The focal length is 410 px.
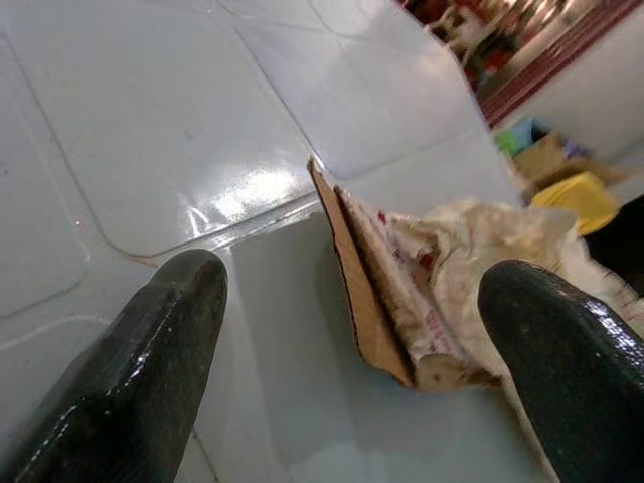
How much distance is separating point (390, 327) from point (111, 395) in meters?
0.098

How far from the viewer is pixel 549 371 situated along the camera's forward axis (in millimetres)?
77

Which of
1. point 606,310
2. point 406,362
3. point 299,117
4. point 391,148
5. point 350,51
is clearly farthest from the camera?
point 350,51

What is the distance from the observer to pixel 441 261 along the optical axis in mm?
174

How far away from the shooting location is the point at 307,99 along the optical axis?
0.206 metres

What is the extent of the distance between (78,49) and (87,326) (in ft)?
0.311

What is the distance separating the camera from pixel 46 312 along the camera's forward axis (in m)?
0.079

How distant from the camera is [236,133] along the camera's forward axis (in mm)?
154

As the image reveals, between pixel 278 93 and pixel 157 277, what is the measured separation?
0.426ft

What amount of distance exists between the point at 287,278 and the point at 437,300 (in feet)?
0.233

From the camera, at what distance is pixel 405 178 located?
0.228 metres

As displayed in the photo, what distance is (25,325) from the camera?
0.076 meters

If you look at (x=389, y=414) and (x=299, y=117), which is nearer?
(x=389, y=414)

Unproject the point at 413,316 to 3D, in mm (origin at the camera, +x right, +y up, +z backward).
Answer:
(31, -26, -144)

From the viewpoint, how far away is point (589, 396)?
0.220 ft

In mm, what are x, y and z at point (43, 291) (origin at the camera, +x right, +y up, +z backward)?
(-56, -10, -81)

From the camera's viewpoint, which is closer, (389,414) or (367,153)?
(389,414)

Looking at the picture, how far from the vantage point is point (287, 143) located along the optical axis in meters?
0.171

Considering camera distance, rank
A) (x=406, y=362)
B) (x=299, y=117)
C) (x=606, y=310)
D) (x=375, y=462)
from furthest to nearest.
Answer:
(x=299, y=117), (x=406, y=362), (x=375, y=462), (x=606, y=310)

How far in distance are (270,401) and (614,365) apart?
2.81 inches

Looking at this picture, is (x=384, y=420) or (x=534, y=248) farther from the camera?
(x=534, y=248)

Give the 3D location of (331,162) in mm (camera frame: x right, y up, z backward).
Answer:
(3, 36, -185)

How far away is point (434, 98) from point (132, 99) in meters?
0.305
